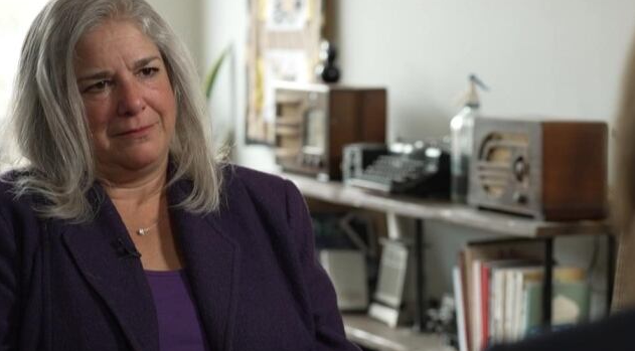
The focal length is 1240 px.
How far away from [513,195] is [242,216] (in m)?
1.02

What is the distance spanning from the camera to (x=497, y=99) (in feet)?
11.7

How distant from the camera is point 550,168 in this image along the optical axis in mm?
2986

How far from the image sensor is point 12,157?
2.27 m

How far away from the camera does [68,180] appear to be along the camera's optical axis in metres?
2.17

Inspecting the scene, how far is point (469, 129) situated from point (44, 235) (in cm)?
151

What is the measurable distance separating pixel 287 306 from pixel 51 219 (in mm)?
435

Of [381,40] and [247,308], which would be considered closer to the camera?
[247,308]

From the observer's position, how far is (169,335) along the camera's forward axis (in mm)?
2092

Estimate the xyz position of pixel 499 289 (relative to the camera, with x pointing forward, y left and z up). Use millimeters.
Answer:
(3187, -465, -290)

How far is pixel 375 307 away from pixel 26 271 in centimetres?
193

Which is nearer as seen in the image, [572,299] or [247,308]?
[247,308]

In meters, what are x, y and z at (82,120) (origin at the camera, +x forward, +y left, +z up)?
(2.20, 0.42, 0.10)

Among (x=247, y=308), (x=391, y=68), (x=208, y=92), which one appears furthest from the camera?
(x=208, y=92)

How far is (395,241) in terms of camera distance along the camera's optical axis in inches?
152

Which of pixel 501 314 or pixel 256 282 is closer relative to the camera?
pixel 256 282

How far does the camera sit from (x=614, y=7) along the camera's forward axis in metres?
3.18

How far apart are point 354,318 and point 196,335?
1.78m

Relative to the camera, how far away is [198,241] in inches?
86.0

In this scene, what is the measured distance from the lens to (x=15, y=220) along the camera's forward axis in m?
2.12

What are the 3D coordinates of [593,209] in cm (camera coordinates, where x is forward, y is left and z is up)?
(302, -67, -8)

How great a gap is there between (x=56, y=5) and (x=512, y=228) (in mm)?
1304

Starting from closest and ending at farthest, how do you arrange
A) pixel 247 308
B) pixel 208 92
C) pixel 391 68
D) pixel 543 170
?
pixel 247 308, pixel 543 170, pixel 391 68, pixel 208 92
